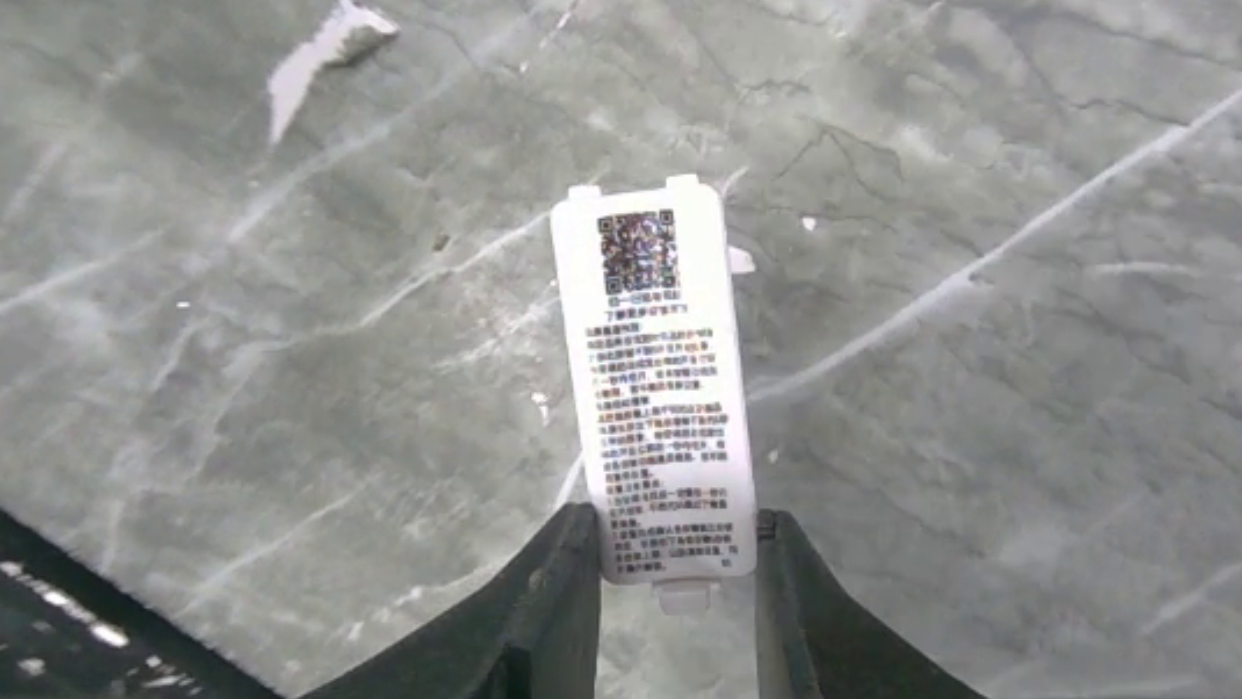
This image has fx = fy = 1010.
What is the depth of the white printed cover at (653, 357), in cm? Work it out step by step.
Physical size ≈ 5.5 cm
Endpoints: (633, 194), (682, 581)
Size in pixels = √((682 − 633)² + (581 − 194)²) = 390 px
Depth = focal length × physical size / size in pixels = 1010 × 5.5 / 390 = 14.2 cm
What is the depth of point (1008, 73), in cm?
17.3
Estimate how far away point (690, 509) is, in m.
0.144
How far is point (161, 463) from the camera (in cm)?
20.9
